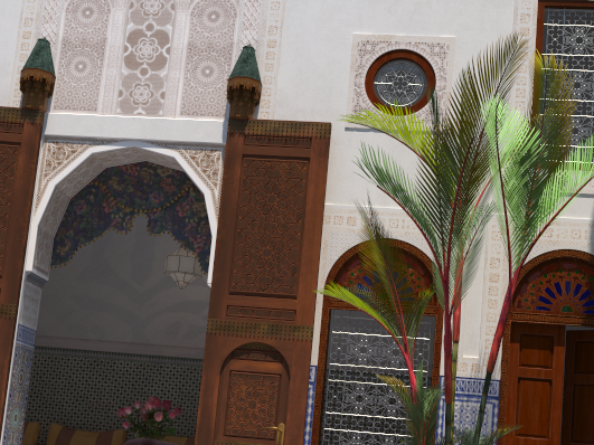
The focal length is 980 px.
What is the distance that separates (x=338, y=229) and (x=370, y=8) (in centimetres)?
129

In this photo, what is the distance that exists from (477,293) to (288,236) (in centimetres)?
105

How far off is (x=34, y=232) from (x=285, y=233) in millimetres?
1443

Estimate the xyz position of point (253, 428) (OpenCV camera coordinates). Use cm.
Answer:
(-23, 109, 508)

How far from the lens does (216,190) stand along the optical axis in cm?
549

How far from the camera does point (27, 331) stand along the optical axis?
18.2 feet

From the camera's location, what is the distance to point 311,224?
532 cm

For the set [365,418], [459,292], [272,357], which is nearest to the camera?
[459,292]

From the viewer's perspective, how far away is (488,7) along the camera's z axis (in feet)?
18.4

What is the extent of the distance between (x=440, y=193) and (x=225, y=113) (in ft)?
5.86

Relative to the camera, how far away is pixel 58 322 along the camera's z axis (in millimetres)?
7807

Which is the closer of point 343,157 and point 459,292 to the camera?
point 459,292

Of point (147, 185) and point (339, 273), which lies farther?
point (147, 185)

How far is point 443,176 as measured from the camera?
4308 millimetres

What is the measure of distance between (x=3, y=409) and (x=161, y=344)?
2457mm

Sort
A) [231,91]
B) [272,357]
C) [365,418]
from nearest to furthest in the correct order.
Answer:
[272,357] < [231,91] < [365,418]

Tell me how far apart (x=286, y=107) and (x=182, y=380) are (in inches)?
113

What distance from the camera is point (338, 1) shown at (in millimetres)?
5701

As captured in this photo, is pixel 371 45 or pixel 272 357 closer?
pixel 272 357

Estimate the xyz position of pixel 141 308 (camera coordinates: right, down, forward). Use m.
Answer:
(-1.24, 0.68, 7.76)

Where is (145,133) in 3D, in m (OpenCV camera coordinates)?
(-0.86, -0.50, 5.61)

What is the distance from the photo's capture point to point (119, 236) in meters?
7.93

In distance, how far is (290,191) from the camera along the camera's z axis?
5380 millimetres
